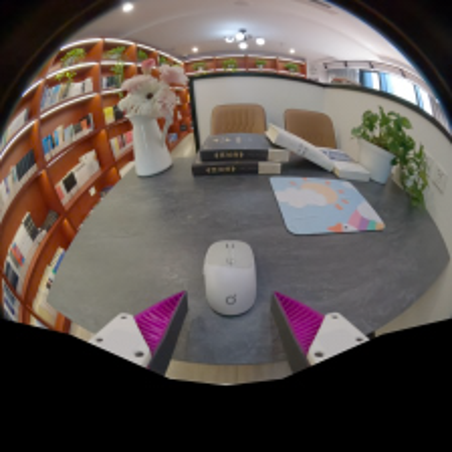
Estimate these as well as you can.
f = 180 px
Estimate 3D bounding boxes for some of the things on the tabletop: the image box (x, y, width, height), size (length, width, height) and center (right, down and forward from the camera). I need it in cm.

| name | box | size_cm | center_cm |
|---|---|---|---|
| white computer mouse | [204, 240, 52, 75] | [9.5, 6.0, 3.8] | [0.4, 6.0, 21.2] |

